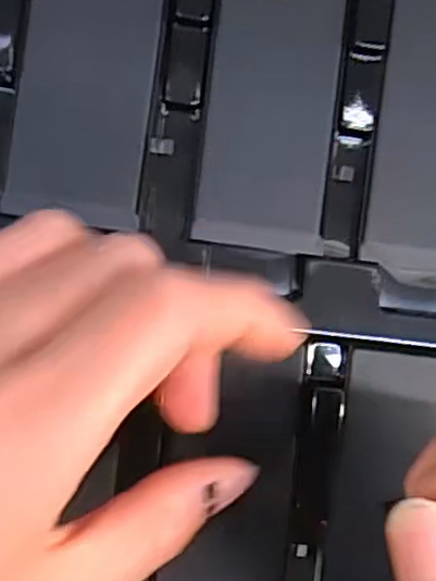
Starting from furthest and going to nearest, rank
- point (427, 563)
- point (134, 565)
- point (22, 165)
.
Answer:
point (22, 165), point (134, 565), point (427, 563)

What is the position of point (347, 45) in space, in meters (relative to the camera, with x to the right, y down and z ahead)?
(0.043, -0.081, 0.254)

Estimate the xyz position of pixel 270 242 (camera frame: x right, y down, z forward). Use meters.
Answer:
(0.017, -0.016, 0.249)

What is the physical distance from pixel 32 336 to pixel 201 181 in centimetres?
11.5

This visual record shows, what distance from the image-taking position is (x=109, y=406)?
0.442 feet

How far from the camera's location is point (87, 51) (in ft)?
0.800

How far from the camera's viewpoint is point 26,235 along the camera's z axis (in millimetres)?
166

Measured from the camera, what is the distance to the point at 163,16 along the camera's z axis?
24.7 centimetres

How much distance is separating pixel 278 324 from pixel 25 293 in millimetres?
56

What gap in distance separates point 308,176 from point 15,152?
95 millimetres

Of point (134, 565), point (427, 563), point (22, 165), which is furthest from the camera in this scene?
point (22, 165)

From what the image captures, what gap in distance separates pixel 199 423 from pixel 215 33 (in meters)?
0.135

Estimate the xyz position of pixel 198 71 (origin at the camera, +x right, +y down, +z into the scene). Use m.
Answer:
(-0.006, -0.071, 0.249)

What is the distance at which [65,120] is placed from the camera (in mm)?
240

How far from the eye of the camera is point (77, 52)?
0.243 meters

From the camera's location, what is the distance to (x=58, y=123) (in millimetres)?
239

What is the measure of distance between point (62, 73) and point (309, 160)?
8.5cm

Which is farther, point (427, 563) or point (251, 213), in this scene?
point (251, 213)

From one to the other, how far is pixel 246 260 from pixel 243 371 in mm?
37

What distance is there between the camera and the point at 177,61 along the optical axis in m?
0.248

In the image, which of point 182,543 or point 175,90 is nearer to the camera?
point 182,543

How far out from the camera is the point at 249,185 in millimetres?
249
